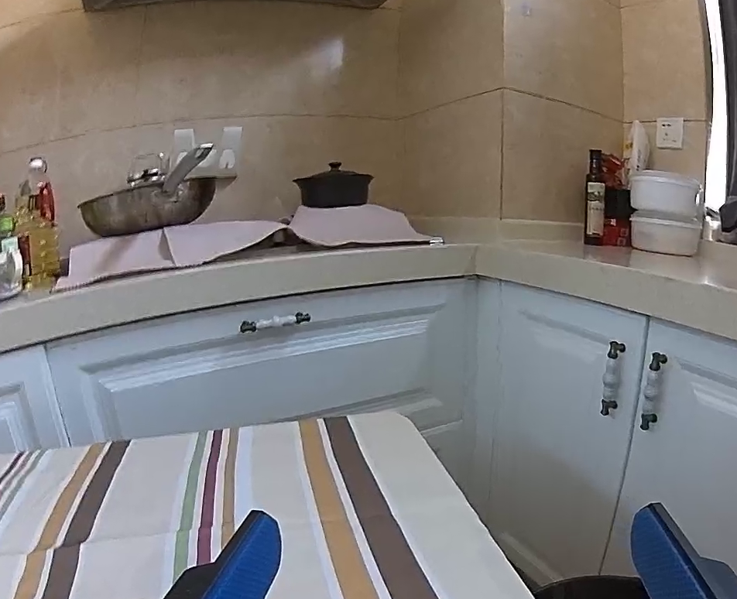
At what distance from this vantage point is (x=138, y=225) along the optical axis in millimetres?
845

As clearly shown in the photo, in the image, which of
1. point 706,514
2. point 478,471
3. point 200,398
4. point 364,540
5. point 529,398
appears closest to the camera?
point 364,540

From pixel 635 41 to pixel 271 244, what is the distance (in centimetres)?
112.8

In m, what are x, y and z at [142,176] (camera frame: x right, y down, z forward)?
(-0.472, -0.269, 0.885)

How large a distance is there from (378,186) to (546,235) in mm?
557

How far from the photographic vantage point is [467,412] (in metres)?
0.991

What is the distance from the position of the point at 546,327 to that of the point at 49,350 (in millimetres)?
825

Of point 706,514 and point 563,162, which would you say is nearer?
point 706,514

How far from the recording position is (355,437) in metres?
0.519

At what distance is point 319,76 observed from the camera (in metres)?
1.288

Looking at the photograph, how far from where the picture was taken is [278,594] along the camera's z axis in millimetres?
281

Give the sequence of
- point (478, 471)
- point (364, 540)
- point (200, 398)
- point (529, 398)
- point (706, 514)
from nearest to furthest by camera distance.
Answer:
1. point (364, 540)
2. point (706, 514)
3. point (200, 398)
4. point (529, 398)
5. point (478, 471)

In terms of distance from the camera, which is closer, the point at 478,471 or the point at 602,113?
the point at 478,471

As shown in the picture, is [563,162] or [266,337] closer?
[266,337]

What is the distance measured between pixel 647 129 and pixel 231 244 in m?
1.074

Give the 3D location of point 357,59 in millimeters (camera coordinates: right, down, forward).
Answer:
(-62, -737, 1324)

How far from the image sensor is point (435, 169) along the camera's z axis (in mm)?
1244

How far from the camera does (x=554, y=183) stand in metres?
1.071

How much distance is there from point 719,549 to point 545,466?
0.378 meters

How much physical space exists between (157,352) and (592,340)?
2.257 feet

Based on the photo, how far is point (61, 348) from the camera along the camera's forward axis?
62.9 cm

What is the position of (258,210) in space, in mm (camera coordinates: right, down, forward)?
(-308, -252, 1283)

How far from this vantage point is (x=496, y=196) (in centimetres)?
102.8
